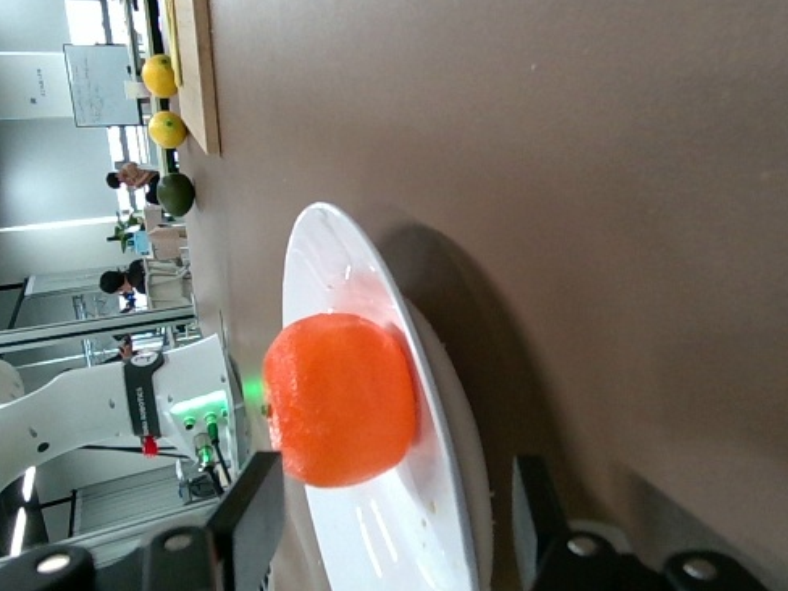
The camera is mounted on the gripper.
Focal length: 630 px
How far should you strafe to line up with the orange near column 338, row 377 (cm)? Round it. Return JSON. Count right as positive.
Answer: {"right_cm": -3}
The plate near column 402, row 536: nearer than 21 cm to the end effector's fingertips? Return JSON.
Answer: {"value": true}
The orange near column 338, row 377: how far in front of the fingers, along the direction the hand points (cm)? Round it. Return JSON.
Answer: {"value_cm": 8}
